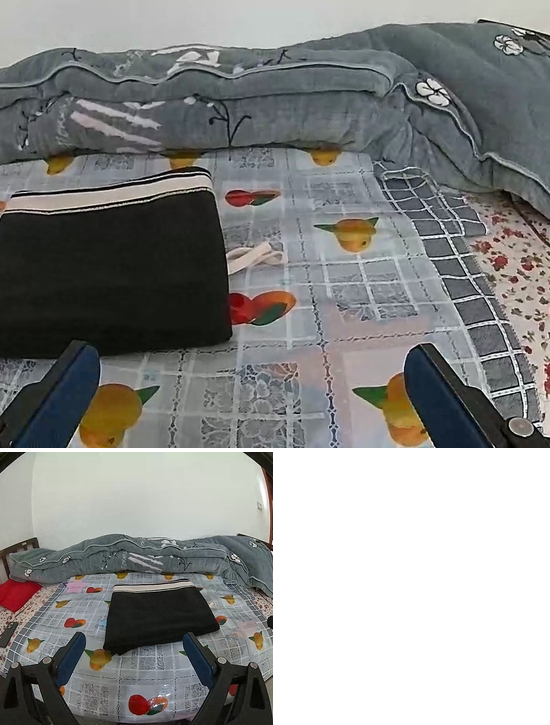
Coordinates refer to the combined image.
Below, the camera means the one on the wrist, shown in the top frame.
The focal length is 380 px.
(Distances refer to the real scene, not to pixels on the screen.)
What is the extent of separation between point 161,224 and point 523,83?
0.621 meters

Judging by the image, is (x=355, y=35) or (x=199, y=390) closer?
(x=199, y=390)

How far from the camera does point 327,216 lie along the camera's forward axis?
499 millimetres

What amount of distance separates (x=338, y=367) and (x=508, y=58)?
24.69 inches

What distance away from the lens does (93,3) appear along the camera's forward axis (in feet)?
2.420

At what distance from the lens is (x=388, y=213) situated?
1.650 feet

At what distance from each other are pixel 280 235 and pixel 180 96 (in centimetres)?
31.1

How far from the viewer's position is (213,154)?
0.641 m

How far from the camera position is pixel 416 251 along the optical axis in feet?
1.399

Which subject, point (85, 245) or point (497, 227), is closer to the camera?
point (85, 245)

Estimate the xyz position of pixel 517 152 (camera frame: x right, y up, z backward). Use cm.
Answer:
(37.9, 11.4, -49.1)

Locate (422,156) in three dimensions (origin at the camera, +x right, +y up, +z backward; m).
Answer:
(0.250, 0.115, -0.595)

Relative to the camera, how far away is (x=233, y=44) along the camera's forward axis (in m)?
0.825

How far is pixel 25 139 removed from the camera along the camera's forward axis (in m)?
0.617

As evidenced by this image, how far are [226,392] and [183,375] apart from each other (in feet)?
0.132

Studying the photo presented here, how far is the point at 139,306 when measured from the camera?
31.9 cm

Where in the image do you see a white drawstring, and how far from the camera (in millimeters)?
(255, 258), 423 millimeters

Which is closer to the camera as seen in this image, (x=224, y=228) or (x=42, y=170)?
(x=224, y=228)
